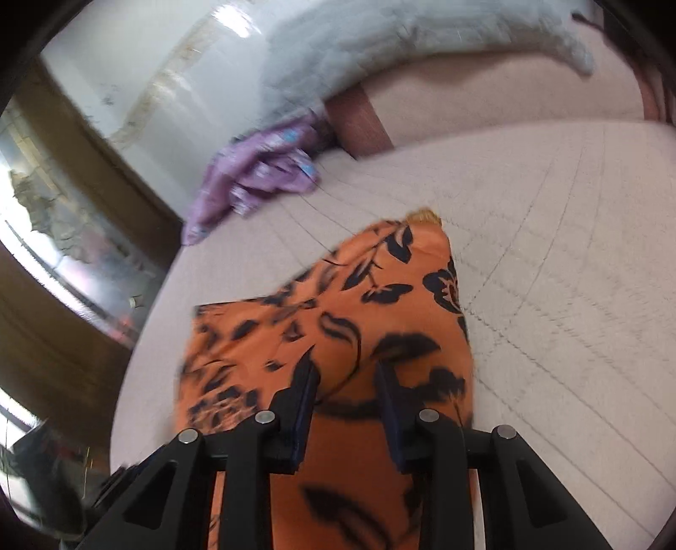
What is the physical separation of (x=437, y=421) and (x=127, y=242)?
3.686ft

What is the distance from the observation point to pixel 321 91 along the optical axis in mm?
350

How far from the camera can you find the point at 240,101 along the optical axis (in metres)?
0.636

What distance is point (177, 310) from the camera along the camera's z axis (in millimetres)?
414

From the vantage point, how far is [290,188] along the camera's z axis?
1.480ft

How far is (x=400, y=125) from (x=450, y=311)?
41.8 cm

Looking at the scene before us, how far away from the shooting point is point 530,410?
122 mm

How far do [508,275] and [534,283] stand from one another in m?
0.024

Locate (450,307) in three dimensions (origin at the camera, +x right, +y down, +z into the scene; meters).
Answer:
(0.069, 0.008, 0.153)

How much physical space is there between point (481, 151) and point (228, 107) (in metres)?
0.817

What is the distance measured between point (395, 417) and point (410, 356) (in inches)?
2.43

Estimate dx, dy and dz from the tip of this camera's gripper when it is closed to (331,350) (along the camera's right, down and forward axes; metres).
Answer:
(-0.007, -0.005, 0.017)

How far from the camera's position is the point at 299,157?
430mm

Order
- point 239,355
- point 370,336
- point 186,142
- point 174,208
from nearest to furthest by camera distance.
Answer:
point 370,336, point 239,355, point 186,142, point 174,208

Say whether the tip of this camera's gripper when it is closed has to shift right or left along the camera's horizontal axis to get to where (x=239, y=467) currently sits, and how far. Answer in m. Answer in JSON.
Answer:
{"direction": "left", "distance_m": 0.027}

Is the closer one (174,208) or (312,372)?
(312,372)

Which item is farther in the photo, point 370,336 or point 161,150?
point 161,150

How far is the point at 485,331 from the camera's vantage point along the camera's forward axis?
0.557 feet

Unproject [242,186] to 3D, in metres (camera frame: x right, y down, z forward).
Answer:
(-0.203, -0.224, 0.470)

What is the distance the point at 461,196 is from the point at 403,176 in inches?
4.31

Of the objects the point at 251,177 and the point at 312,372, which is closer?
the point at 312,372

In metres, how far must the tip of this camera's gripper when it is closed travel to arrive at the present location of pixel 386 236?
0.113

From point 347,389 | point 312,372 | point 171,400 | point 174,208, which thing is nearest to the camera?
point 312,372

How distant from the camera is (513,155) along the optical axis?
0.264 metres

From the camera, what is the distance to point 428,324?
144 mm

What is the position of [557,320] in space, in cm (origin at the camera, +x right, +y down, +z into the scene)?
(16.0, 1.8, 14.1)

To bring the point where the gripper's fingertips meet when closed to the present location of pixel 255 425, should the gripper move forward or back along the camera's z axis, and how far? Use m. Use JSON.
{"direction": "back", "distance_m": 0.061}
